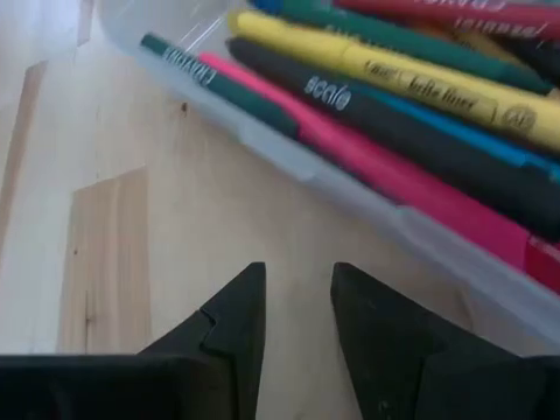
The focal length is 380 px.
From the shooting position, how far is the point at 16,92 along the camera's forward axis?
0.211m

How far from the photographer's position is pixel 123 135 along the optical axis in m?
0.169

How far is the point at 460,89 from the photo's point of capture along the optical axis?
95 millimetres

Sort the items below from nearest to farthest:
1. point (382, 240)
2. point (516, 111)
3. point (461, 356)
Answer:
point (461, 356) < point (516, 111) < point (382, 240)

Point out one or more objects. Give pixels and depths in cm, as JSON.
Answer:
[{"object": "school supplies", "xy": [418, 128], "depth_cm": 8.7}]

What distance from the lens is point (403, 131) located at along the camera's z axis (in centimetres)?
8.8

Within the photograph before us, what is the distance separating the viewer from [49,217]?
161 millimetres

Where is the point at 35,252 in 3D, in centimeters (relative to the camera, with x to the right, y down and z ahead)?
(-10.3, 1.8, 15.4)

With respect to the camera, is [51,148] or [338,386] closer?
[338,386]

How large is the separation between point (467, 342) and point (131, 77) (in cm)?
18.3

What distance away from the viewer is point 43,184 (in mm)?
171

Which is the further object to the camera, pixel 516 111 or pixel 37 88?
pixel 37 88

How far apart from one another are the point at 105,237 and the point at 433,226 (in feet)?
0.403

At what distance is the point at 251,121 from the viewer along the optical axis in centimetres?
9.8

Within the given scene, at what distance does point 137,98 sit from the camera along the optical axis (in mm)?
177

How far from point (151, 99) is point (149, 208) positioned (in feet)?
0.191

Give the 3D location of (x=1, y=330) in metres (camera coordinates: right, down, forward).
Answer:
(-0.109, 0.047, 0.142)

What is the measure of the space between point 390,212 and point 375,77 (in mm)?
46
